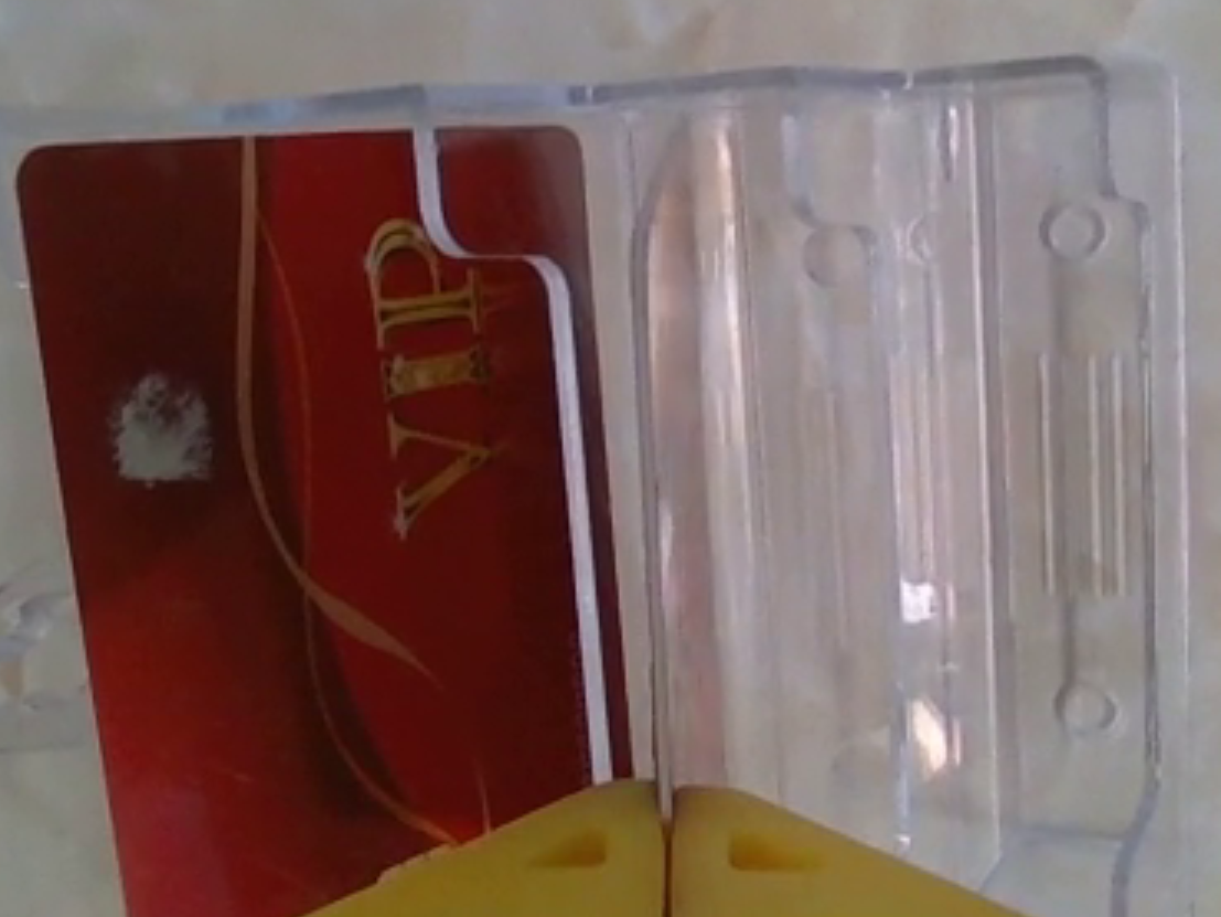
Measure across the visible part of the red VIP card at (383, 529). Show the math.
Real size ≈ 4.5 cm
Opposite edges: (73, 576), (571, 502)
Apparent size = √((571 − 73)² + (576 − 502)²) = 503 px
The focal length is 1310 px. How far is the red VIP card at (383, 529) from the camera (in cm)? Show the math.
Distance from the camera = focal length × real size ÷ apparent size = 1310 × 4.5 ÷ 503 = 11.7 cm
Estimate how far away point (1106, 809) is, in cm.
17.0
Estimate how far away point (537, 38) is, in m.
0.184
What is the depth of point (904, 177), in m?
0.166
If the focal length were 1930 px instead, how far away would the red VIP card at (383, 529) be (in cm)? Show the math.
Distance from the camera = focal length × real size ÷ apparent size = 1930 × 4.5 ÷ 503 = 17.3 cm
